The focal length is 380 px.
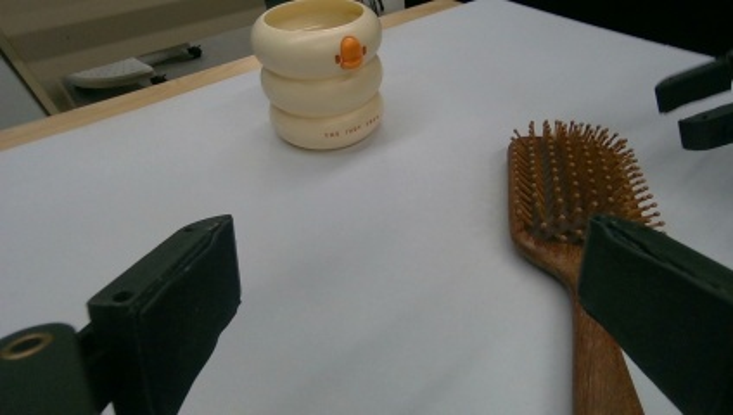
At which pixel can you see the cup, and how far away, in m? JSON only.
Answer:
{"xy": [318, 73], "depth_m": 0.271}

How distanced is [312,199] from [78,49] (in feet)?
4.296

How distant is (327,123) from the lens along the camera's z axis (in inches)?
11.83

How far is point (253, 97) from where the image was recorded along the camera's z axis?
1.307 ft

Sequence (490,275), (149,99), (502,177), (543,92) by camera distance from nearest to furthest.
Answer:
1. (490,275)
2. (502,177)
3. (543,92)
4. (149,99)

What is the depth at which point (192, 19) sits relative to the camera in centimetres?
129.8

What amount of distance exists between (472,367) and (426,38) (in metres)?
0.433

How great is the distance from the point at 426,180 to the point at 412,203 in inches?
1.09

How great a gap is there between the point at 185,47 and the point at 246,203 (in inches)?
79.09

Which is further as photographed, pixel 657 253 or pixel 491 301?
pixel 491 301

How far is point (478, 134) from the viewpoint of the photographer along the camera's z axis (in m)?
0.334

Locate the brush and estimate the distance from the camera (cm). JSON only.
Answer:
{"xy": [571, 182], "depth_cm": 24.5}

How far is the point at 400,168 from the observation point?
30.3 cm

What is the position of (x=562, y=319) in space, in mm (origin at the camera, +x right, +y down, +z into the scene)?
(108, 61, 203)

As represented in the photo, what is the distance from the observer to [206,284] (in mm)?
76

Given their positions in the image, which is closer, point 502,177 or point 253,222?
point 253,222

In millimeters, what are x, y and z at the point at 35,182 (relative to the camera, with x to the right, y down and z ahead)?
(-276, -20, 310)

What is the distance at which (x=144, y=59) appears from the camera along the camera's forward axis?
6.037 ft

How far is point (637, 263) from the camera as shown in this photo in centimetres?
7.3
